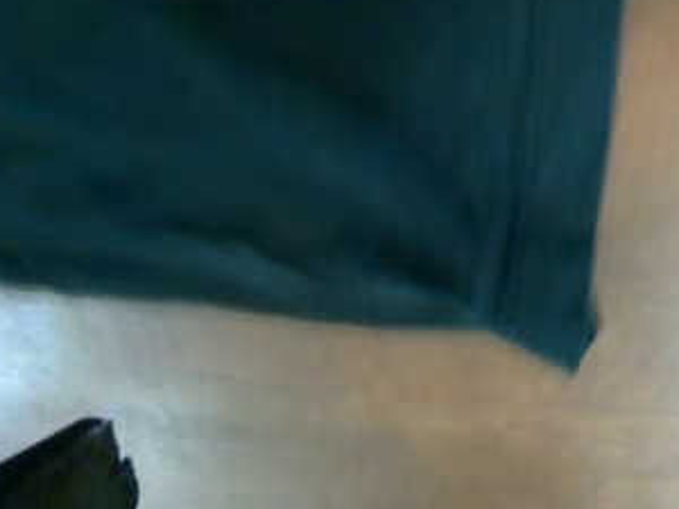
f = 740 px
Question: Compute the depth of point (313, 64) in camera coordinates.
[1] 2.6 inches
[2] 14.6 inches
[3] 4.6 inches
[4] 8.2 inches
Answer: 4

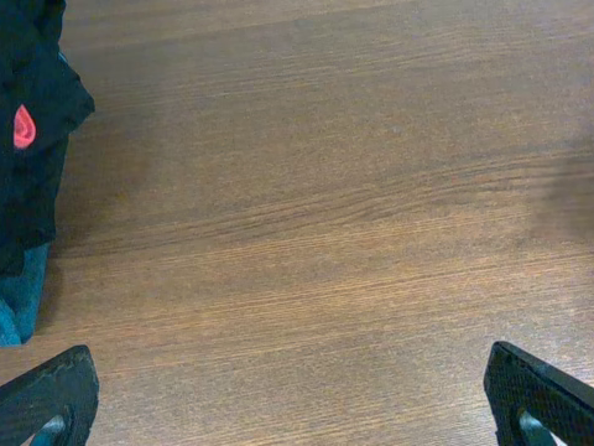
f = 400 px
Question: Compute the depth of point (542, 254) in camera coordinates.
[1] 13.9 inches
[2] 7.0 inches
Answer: 1

